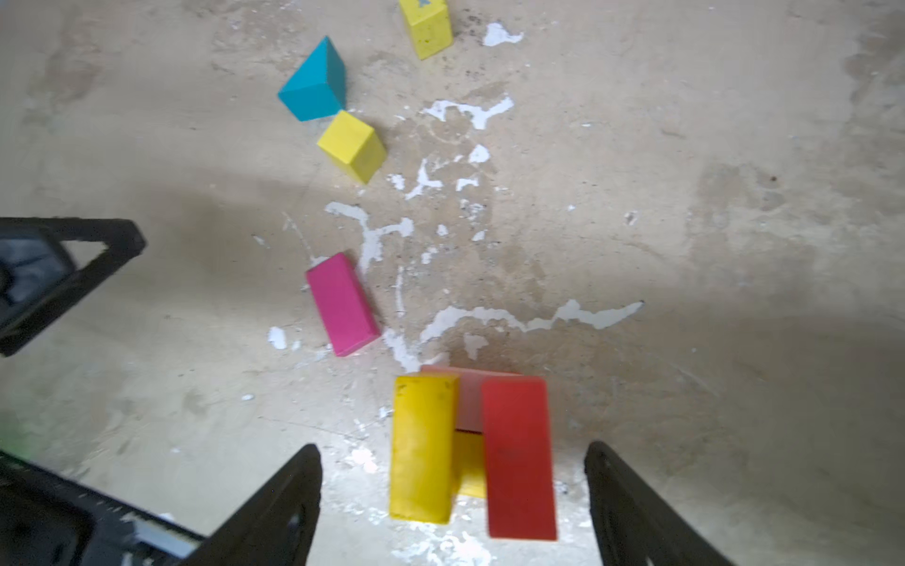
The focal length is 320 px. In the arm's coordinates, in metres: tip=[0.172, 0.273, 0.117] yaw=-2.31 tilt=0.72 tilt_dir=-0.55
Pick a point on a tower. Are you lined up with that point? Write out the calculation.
Tower: at (519, 455)
Going straight down, the gripper lands at: (470, 422)
Offset right in the picture ≈ 0.022 m
Offset up in the picture ≈ -0.010 m
Picture right, in the arm's axes = (cos(yaw), sin(yaw)) = (cos(-2.31), sin(-2.31)) = (-0.674, -0.739)
Picture up, in the arm's axes = (-sin(yaw), cos(yaw)) = (0.739, -0.674)
Move = offset right * picture right + offset up * picture up = 0.022 * (-0.674, -0.739) + (-0.010) * (0.739, -0.674) = (-0.022, -0.010) m
Goal = tip + move = (0.172, 0.273) + (-0.022, -0.010) = (0.150, 0.263) m
Distance to move = sqrt((-0.022)^2 + (-0.010)^2) = 0.024 m
Lined up (within 0.02 m)? 0.024 >= 0.02, so no
